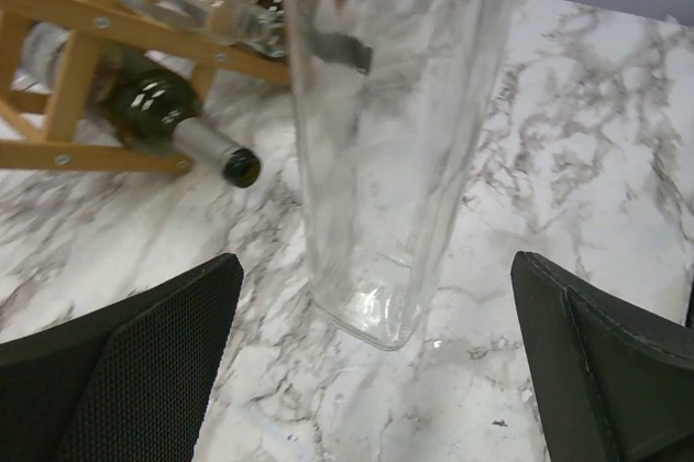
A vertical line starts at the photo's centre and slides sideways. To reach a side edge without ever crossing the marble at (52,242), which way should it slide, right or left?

Right.

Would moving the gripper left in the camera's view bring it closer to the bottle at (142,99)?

Yes.

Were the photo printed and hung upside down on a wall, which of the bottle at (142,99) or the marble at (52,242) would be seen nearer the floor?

The bottle.

